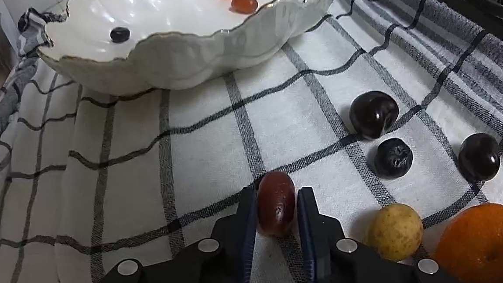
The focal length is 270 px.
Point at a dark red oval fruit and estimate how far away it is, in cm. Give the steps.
Location: (275, 189)
Endpoints: (276, 171), (276, 236)
Size in pixels = 236 - 171 = 65 px
True size ≈ 3.0 cm
Depth = focal length · true size / size in pixels = 270 · 3.0 / 65 = 12.5 cm
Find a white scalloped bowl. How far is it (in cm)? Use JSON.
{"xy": [186, 35], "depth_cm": 11.6}
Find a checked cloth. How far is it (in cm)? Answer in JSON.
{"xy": [77, 181], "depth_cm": 14.3}
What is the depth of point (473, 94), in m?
0.15
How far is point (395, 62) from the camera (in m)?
0.19
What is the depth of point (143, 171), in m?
0.15
